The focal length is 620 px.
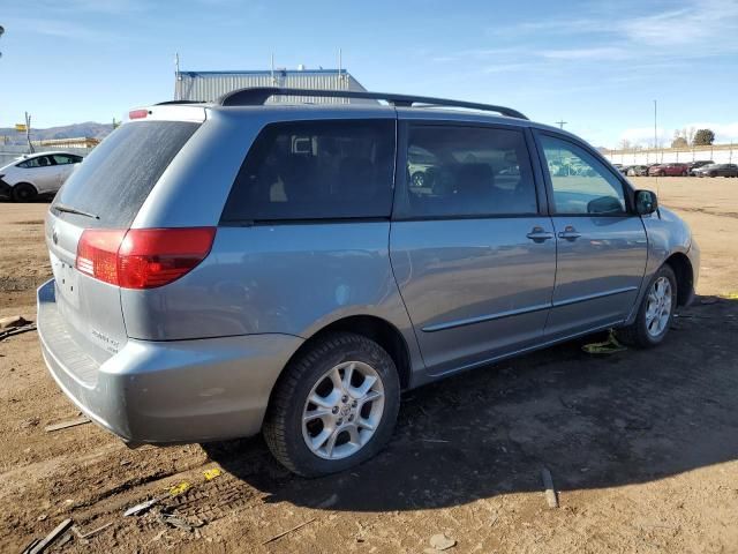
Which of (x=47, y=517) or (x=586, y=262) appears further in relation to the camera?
(x=586, y=262)

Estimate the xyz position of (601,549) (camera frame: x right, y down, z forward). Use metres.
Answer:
(0.99, 1.16, 2.63)

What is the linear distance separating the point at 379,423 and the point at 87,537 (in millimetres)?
1456

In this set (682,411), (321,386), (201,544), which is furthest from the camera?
(682,411)

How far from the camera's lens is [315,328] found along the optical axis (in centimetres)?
289

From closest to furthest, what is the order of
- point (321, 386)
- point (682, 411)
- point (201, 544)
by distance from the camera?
point (201, 544) < point (321, 386) < point (682, 411)

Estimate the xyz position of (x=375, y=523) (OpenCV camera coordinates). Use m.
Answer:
(0.03, 1.11, 2.79)

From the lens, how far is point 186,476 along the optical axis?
10.3ft

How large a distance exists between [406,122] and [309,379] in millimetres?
1508

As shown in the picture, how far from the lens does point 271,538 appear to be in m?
2.67

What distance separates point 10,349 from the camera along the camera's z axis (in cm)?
495

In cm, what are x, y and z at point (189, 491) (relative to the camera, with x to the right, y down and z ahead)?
(-87, 104, 302)

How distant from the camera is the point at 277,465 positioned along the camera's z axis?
10.7 ft

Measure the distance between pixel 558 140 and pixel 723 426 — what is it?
213 cm

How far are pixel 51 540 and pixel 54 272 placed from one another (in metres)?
1.37

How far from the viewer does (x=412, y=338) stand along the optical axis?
3.36 meters

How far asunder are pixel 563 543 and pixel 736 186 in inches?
1676

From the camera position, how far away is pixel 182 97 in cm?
1911

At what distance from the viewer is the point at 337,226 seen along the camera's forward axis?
3014mm

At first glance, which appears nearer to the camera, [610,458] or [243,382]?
[243,382]

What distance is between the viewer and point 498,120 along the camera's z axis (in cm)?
400

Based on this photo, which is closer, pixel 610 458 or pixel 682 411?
pixel 610 458

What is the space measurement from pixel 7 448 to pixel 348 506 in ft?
6.31
